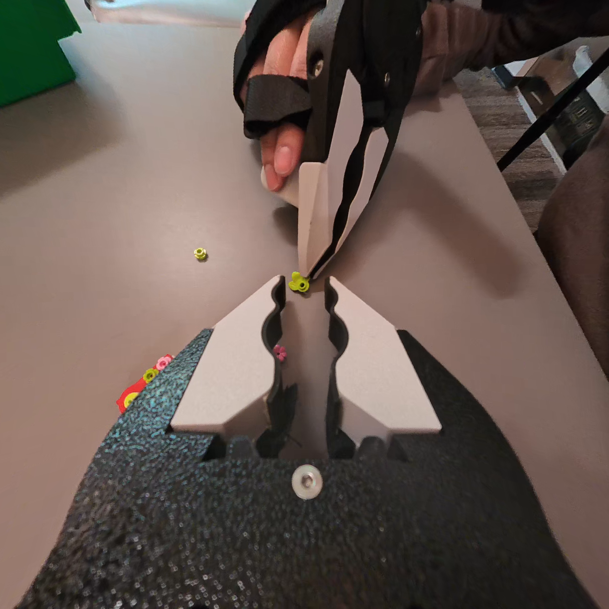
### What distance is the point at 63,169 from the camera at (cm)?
18 centimeters

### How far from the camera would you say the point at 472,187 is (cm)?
22 centimeters

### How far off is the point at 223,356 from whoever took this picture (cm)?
8 centimeters

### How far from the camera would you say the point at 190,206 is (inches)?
7 inches

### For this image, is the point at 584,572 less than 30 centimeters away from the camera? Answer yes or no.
yes

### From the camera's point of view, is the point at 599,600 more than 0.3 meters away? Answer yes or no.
no

